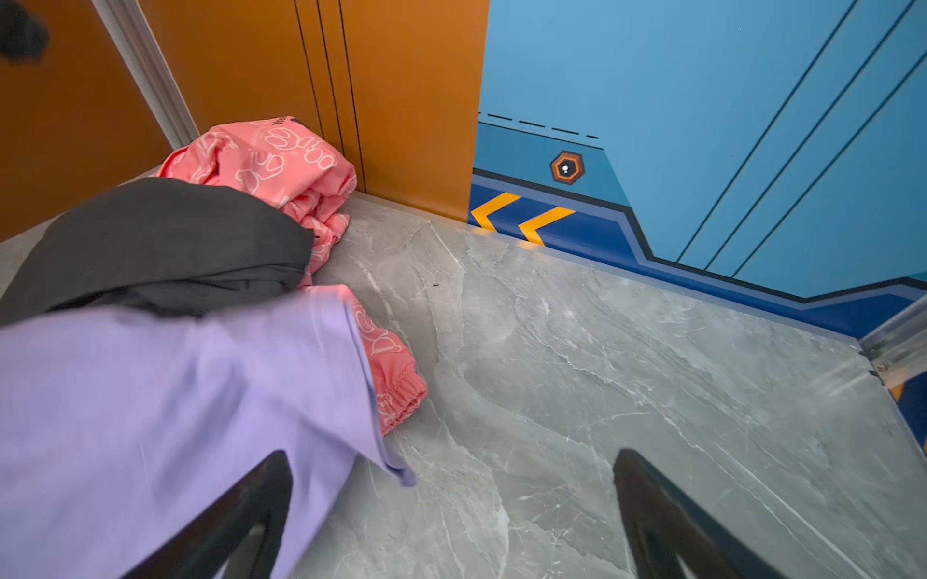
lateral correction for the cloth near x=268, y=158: left
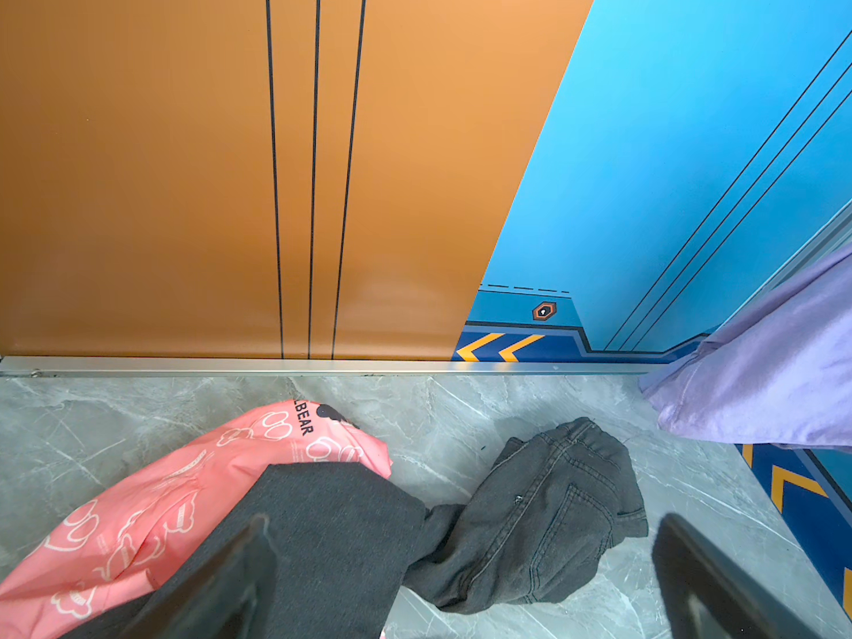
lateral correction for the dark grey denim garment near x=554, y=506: right
